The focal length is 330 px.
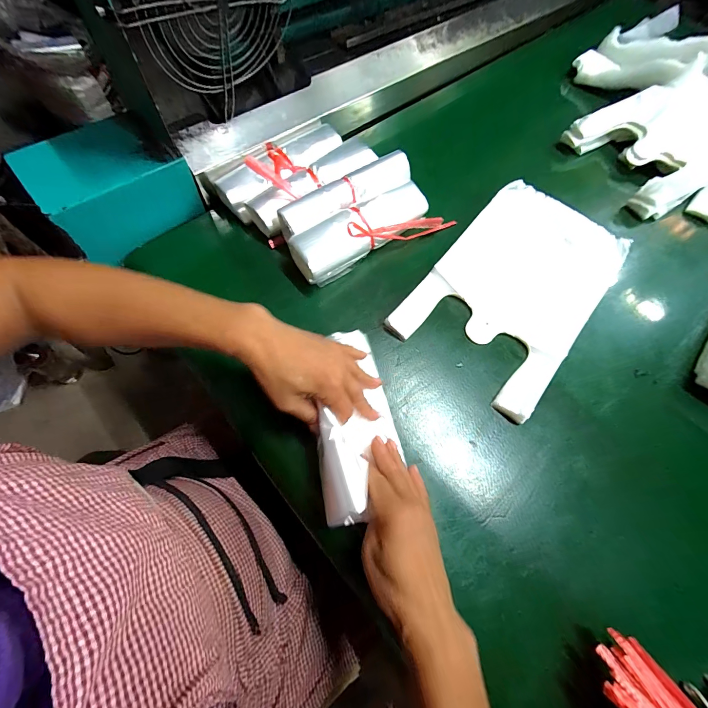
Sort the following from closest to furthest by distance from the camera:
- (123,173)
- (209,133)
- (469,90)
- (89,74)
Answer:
(123,173) → (209,133) → (469,90) → (89,74)

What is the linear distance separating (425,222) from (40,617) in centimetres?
49.7

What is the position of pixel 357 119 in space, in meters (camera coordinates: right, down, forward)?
(0.005, -0.394, 0.549)

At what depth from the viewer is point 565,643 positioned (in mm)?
295

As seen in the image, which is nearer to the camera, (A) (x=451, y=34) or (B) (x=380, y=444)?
(B) (x=380, y=444)

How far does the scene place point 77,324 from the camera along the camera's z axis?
0.864ft

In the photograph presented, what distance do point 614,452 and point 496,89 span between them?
31.12 inches

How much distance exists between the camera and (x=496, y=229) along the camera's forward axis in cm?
46.6

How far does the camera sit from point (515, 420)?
14.48 inches

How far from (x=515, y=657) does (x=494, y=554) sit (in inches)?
3.15

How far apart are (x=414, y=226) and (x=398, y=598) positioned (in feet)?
1.383

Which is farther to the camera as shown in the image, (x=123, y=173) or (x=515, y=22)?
(x=515, y=22)

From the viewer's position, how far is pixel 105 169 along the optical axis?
1.304 feet

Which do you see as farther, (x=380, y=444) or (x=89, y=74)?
(x=89, y=74)

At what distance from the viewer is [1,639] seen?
13.8 centimetres

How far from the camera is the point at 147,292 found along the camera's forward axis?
26.9cm

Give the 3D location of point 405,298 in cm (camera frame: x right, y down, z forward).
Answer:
(6.8, -7.3, 42.8)

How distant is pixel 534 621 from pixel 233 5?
66.9cm

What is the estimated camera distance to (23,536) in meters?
0.167

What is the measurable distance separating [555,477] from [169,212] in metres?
0.585

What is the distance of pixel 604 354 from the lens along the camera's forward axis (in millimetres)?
410

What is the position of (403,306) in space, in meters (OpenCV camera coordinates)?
(0.063, -0.061, 0.422)

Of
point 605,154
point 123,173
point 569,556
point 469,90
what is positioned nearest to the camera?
point 569,556
